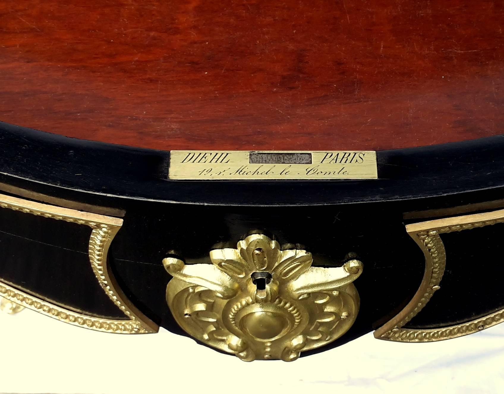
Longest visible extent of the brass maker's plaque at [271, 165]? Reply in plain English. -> Estimated 7.0 cm.
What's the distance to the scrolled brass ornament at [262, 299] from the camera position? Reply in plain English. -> About 38.9 cm.
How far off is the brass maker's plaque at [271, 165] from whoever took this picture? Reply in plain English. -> It's 36.3 cm away.
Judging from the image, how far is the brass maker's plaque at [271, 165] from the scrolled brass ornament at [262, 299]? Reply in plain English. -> 5.4 cm or so.
